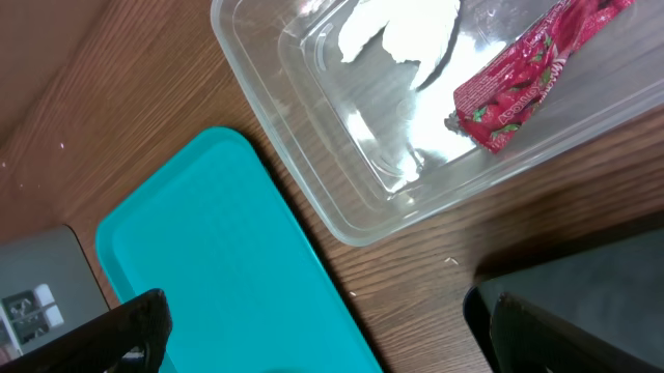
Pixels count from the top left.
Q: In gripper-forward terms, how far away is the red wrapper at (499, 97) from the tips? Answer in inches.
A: about 5.9 inches
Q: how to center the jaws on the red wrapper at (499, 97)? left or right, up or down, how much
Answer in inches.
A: right 4.3 inches / up 1.3 inches
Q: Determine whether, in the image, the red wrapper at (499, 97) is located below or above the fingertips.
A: above
